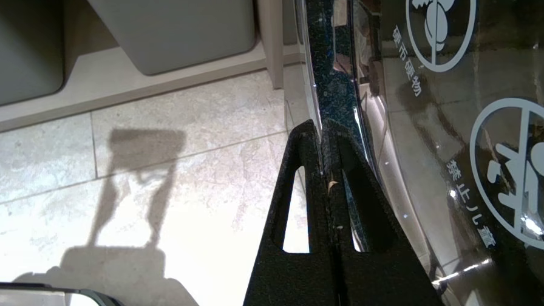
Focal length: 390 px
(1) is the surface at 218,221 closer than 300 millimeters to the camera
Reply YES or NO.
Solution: NO
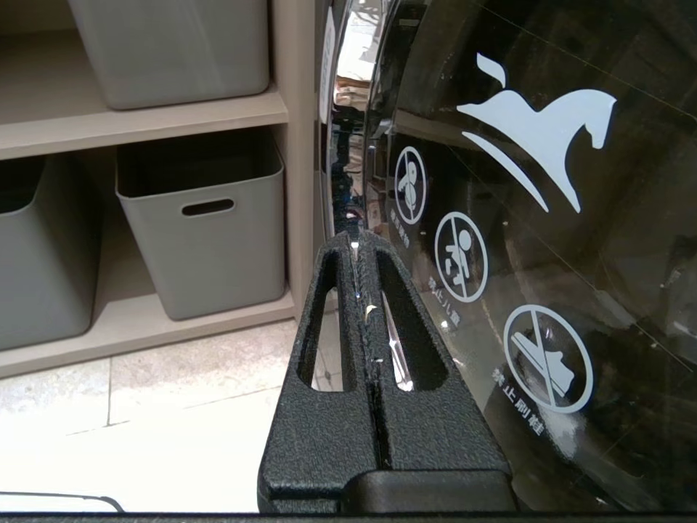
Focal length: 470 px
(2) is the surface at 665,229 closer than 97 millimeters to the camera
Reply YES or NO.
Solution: NO
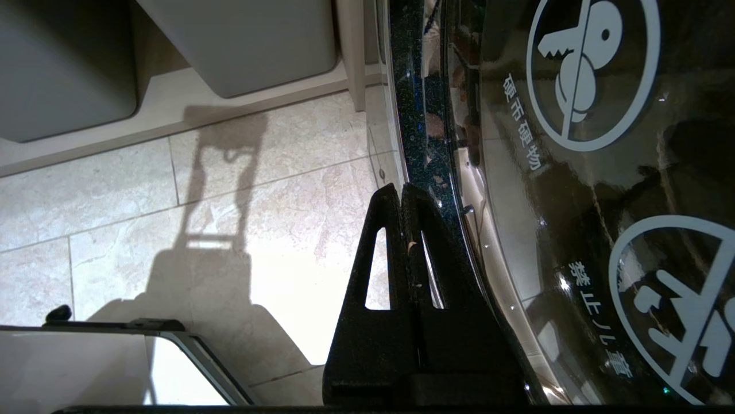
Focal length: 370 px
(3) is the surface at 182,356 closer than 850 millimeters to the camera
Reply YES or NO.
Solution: YES
